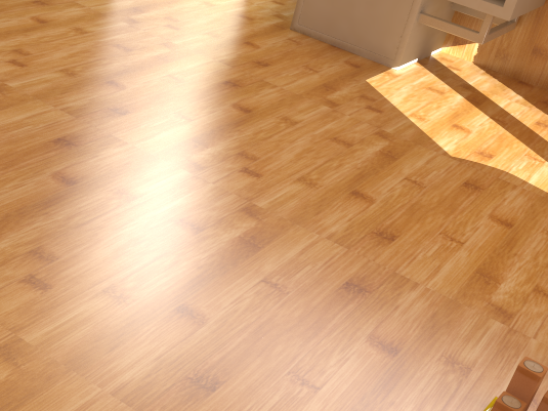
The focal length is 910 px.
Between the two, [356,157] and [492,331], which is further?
[356,157]

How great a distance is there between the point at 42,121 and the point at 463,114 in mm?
1569

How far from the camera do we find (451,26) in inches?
136

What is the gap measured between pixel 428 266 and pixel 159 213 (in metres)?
0.64

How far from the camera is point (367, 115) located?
3.02 meters

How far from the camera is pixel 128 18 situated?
11.0ft

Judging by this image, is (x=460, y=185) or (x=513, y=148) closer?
(x=460, y=185)

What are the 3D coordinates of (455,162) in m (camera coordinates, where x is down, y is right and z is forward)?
(-0.13, 0.54, 2.83)

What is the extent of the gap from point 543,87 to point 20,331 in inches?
111

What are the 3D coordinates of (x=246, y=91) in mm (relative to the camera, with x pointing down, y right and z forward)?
(-365, -91, 2945)

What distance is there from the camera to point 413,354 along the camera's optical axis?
1820mm

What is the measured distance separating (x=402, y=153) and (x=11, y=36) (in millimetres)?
1285

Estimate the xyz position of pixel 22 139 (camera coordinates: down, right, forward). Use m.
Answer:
(-0.16, -0.63, 2.23)

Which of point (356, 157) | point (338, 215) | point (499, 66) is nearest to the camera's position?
point (338, 215)

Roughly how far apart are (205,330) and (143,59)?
149 centimetres

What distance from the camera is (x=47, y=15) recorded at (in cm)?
315

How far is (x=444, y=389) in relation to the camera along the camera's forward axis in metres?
1.74

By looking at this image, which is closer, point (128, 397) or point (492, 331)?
point (128, 397)

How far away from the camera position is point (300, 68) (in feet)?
10.8

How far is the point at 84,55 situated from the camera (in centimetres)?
288

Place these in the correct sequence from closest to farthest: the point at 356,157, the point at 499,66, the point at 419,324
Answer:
the point at 419,324 → the point at 356,157 → the point at 499,66

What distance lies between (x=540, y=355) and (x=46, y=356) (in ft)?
3.39

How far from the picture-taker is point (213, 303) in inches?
70.6
